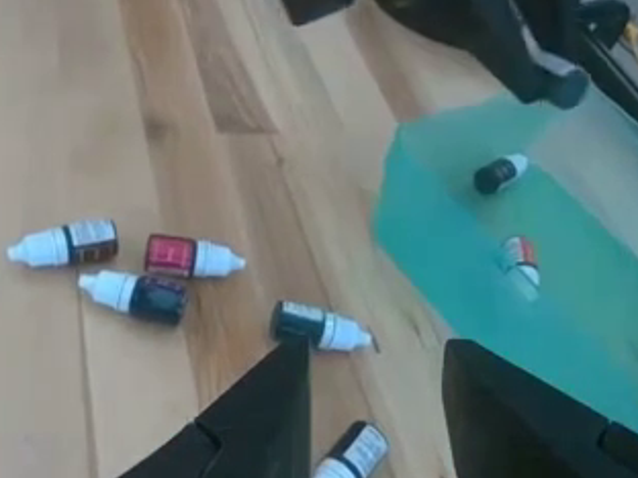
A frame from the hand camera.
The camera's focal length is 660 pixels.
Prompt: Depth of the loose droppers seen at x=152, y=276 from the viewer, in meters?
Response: That's 0.321 meters.

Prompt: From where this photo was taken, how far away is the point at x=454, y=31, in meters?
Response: Maybe 0.305 meters.

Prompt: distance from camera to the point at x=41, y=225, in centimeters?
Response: Estimated at 32.7 centimeters.

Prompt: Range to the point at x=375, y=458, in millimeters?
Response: 277 millimeters.

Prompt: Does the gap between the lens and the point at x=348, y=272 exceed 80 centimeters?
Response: nope

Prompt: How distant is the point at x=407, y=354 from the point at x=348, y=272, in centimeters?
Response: Somewhere around 5.6 centimeters.

